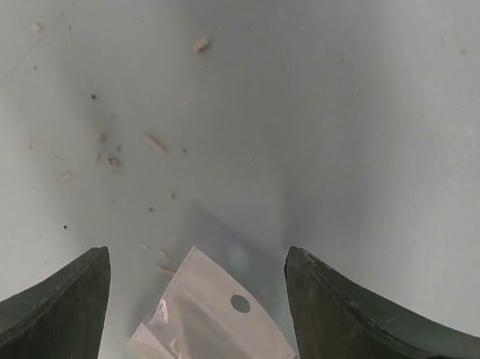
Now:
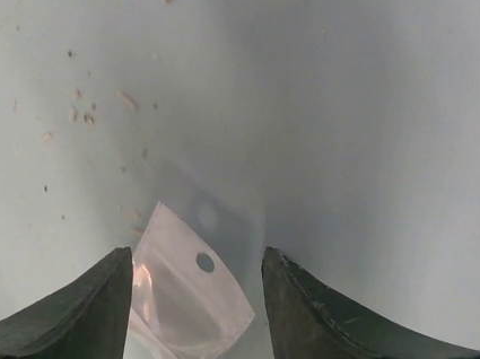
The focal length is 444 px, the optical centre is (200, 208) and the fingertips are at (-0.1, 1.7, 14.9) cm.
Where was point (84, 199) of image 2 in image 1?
[107, 238]
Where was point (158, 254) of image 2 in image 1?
[189, 294]
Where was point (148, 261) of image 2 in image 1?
[178, 299]
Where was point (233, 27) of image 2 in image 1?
[267, 79]
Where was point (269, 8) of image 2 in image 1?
[304, 63]
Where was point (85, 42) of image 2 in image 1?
[109, 86]
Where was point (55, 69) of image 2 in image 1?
[77, 111]
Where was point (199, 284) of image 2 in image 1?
[233, 323]
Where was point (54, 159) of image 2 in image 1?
[75, 199]
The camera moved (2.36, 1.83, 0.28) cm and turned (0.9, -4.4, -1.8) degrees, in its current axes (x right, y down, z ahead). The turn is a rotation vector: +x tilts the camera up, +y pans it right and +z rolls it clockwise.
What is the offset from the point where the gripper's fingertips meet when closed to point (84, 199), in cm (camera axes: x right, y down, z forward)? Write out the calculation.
Same point in image 1: (107, 238)
Lens distortion: small
Without the rotation = (107, 238) rotated by (-0.9, 4.4, 1.8) degrees = (141, 242)
Disparity in x = 141 - 84 = 57 px
Pixels from centre = 141 - 200 = -59 px
Depth = (focal length * move right - pixels from centre * move ahead) / disparity = (444 * 2.36 - (-59) * 0.28) / 57 = (1047.84 - (-16.52)) / 57 = 1064.36 / 57 = 18.7 cm
Right of the camera = (x - centre x) * depth / focal length = (84 - 200) * 18.7 / 444 = -4.9 cm
Down from the camera = (y - centre y) * depth / focal length = (199 - 208) * 18.7 / 444 = -0.4 cm
From the fingertips = (right, down, depth) - fingertips = (-4.9, -0.4, 18.7) - (-0.1, 1.7, 14.9) = (-4.8, -2.1, 3.8) cm
Between the fingers? no
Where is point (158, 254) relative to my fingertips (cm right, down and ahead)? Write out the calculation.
Same point in image 1: (189, 294)
Lens distortion: small
Without the rotation = (189, 294) rotated by (-0.9, 4.4, 1.8) degrees = (220, 301)
Disparity in x = 220 - 158 = 62 px
Pixels from centre = 220 - 200 = 20 px
Depth = (focal length * move right - pixels from centre * move ahead) / disparity = (444 * 2.36 - 20 * 0.28) / 62 = (1047.84 - 5.6) / 62 = 1042.24 / 62 = 16.8 cm
Right of the camera = (x - centre x) * depth / focal length = (158 - 200) * 16.8 / 444 = -1.6 cm
Down from the camera = (y - centre y) * depth / focal length = (254 - 208) * 16.8 / 444 = 1.7 cm
From the fingertips = (right, down, depth) - fingertips = (-1.6, 1.7, 16.8) - (-0.1, 1.7, 14.9) = (-1.5, 0.0, 1.9) cm
Between the fingers? maybe
